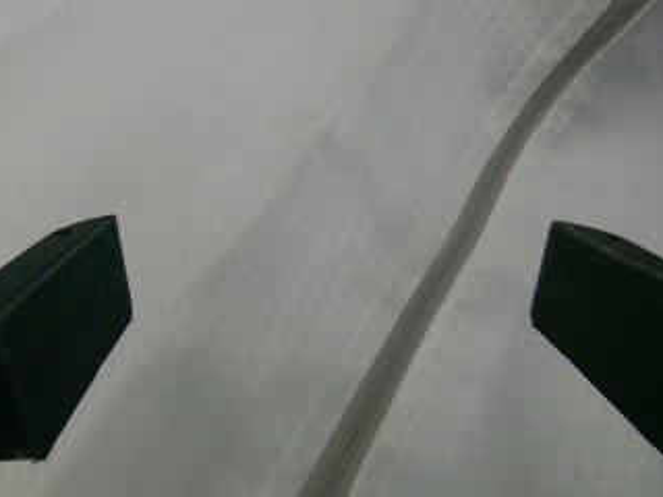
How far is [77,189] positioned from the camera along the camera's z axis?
179 mm

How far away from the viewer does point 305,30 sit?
0.232m

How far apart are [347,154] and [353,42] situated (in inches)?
2.84

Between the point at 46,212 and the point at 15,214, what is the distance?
12mm

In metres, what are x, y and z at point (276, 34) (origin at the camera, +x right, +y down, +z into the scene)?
(-0.029, -0.111, 0.230)

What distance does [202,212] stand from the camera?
17.9 centimetres

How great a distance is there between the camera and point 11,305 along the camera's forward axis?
62mm

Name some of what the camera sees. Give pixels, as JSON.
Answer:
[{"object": "zipper", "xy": [440, 280]}]

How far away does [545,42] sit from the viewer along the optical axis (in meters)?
0.250

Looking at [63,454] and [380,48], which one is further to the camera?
[380,48]

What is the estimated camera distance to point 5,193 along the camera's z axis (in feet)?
0.568

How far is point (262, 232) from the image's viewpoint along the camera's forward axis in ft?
0.585

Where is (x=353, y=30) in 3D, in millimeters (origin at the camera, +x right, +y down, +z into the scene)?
(11, -115, 237)

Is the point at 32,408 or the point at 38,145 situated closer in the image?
the point at 32,408

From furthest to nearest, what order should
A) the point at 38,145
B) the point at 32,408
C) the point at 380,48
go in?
the point at 380,48
the point at 38,145
the point at 32,408

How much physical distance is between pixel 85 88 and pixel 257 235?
116mm

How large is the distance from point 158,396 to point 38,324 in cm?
8.8

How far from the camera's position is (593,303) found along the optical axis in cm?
7.5
